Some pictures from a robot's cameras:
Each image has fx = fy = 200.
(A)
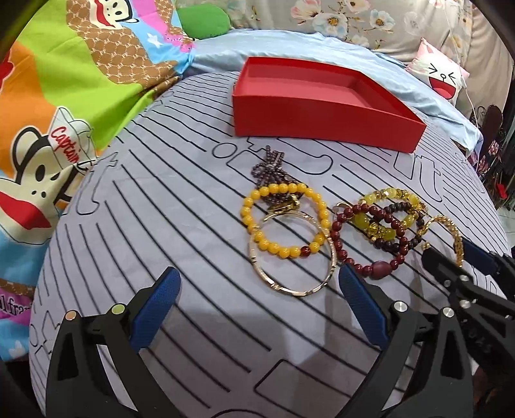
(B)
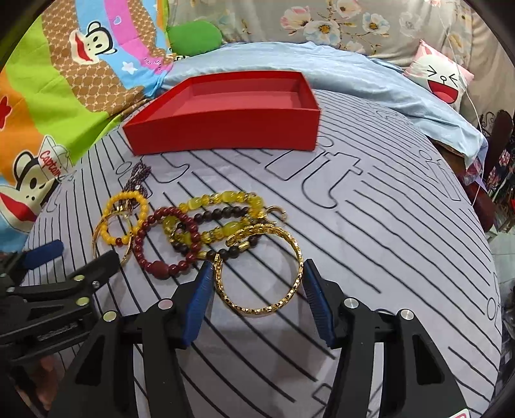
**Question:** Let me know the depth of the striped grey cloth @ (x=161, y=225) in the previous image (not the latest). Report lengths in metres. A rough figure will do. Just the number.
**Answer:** 0.14

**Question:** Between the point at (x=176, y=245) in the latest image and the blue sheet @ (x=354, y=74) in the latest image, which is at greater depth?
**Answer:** blue sheet @ (x=354, y=74) in the latest image

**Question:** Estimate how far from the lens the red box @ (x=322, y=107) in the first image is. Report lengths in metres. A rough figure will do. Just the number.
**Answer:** 0.17

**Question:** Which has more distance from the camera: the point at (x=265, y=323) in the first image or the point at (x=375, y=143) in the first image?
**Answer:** point at (x=375, y=143) in the first image

